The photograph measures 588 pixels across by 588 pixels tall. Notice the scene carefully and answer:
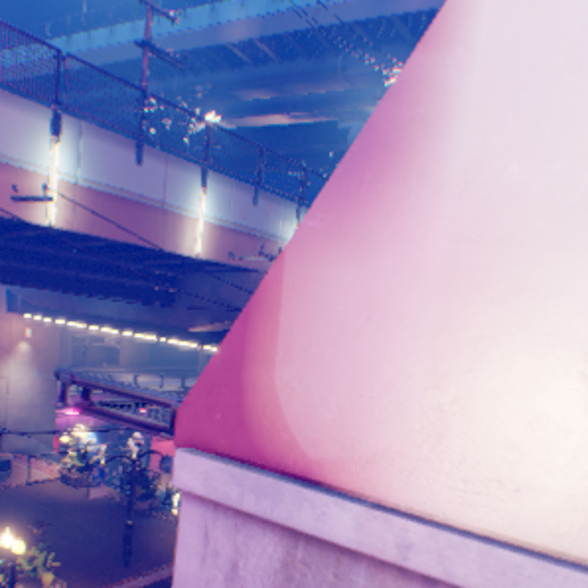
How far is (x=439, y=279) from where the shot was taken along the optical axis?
241 cm

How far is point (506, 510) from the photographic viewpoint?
2164 millimetres

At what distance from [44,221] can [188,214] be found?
4.78 meters

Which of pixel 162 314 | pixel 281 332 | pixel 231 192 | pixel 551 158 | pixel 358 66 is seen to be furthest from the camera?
pixel 358 66

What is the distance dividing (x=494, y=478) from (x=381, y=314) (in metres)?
0.76

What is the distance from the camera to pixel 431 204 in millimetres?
2471

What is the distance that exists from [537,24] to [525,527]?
5.56 ft

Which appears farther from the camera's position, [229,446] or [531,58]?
[229,446]

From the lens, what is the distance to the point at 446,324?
2.38 meters

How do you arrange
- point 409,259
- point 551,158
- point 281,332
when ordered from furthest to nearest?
point 281,332, point 409,259, point 551,158

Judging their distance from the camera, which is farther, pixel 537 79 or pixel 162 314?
pixel 162 314

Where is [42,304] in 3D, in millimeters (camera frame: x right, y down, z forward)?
(-11139, 652, 28221)

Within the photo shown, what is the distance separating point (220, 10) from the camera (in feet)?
149

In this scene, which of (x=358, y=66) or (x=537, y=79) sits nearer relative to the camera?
(x=537, y=79)

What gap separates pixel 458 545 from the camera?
2145mm

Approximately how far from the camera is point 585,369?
209cm

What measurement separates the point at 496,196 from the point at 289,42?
43352 millimetres

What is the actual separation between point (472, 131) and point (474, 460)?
46.3 inches

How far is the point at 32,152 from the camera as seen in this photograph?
1494 centimetres

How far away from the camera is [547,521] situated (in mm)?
2083

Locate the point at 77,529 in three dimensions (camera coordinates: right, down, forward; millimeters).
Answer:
(-7150, 7779, 19599)

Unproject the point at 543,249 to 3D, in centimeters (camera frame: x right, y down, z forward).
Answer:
(84, -13, 222)

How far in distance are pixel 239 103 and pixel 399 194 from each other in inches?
2170
